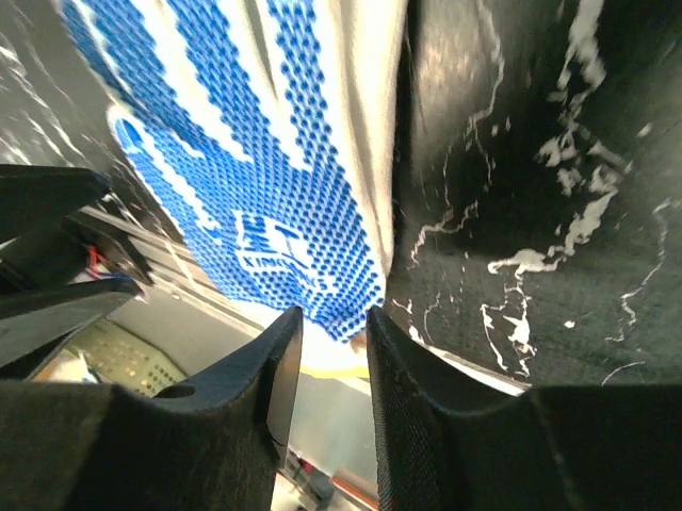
[request] What's the distance between the gripper's fingertips and the blue dotted palm? Reply in plain English.
[reply] approx 63 millimeters
